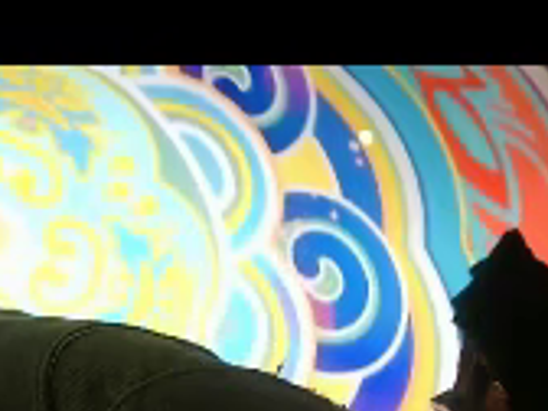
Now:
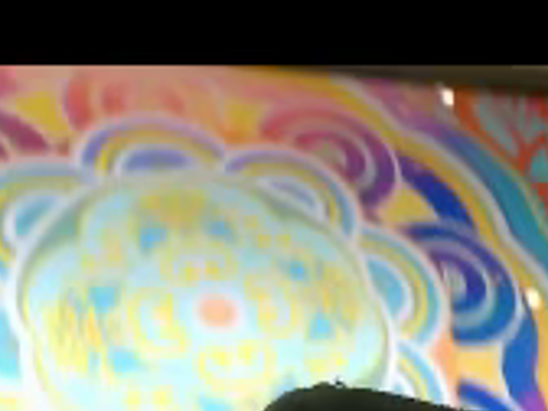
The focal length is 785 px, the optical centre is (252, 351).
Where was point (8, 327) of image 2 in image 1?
out of view
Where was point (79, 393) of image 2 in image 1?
out of view
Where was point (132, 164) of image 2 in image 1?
out of view
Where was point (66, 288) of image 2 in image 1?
out of view
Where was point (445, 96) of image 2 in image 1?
out of view
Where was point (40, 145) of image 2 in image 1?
out of view
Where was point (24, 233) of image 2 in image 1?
out of view
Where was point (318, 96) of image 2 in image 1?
out of view
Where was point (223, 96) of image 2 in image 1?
out of view
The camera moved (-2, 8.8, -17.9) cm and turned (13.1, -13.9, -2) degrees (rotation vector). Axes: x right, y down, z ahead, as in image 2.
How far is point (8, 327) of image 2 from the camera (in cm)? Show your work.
In image 1: out of view, so can't triangulate
Depth by eye ≈ 72.8 cm
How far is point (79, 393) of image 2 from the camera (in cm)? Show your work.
In image 1: out of view, so can't triangulate
Depth by eye ≈ 71.2 cm
